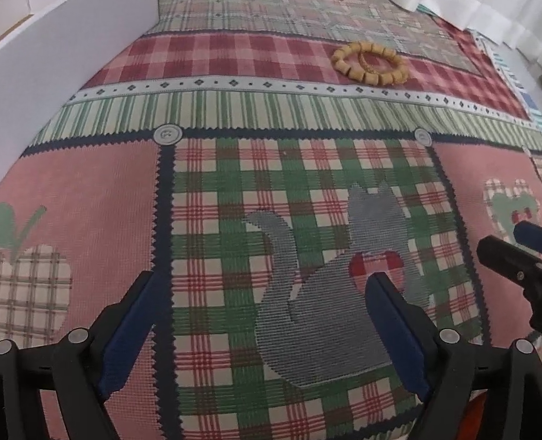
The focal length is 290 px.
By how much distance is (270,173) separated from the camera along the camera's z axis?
0.217 meters

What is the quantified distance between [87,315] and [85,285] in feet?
0.066

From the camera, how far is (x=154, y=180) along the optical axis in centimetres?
19.8

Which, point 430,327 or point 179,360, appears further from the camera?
point 179,360

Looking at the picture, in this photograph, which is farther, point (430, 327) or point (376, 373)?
point (376, 373)

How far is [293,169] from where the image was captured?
22.3cm

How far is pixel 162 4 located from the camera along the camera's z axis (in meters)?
0.310

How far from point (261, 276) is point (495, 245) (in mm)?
147

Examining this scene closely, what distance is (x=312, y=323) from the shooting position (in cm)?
17.4

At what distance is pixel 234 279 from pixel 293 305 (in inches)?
1.59

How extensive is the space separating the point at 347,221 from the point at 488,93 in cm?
39.9

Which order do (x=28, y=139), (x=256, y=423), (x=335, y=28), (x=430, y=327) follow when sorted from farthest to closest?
(x=335, y=28) > (x=28, y=139) > (x=256, y=423) > (x=430, y=327)

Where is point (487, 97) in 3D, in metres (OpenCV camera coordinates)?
(0.354, -0.189, 0.348)

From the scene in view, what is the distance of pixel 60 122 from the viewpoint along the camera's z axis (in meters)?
0.205

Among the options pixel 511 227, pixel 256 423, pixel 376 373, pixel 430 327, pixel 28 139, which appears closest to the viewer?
pixel 430 327

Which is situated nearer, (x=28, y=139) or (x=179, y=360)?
(x=179, y=360)

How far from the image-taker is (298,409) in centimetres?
14.7

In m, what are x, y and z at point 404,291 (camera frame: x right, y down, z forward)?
(0.097, 0.053, 0.193)

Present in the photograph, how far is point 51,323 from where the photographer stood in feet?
0.466

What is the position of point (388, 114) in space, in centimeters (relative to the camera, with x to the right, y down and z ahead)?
(12.1, -10.6, 26.9)

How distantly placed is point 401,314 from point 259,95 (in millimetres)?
226

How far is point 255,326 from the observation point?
167 millimetres

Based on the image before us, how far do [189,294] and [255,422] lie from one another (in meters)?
0.088
